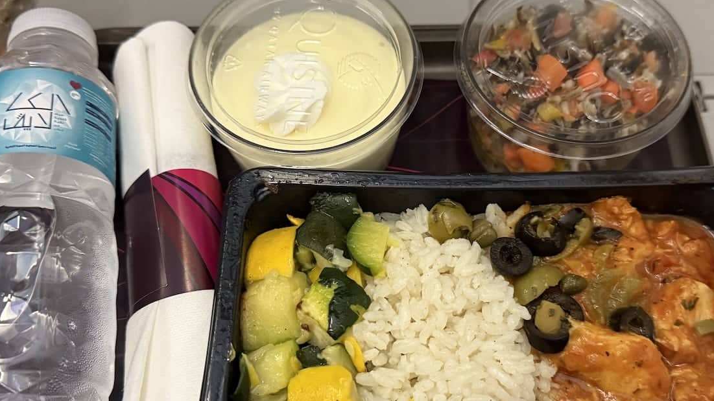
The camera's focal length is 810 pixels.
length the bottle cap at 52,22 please About 3.0 cm
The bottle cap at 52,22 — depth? About 30.9 cm
